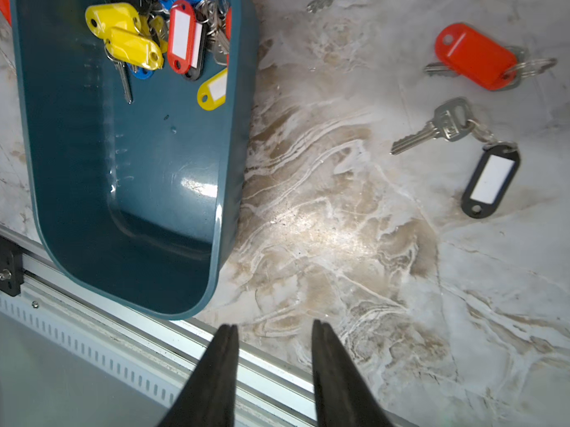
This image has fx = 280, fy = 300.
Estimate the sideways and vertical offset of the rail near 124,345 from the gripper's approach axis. Left 180 mm, then down 223 mm
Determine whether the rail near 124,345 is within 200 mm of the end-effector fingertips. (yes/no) No
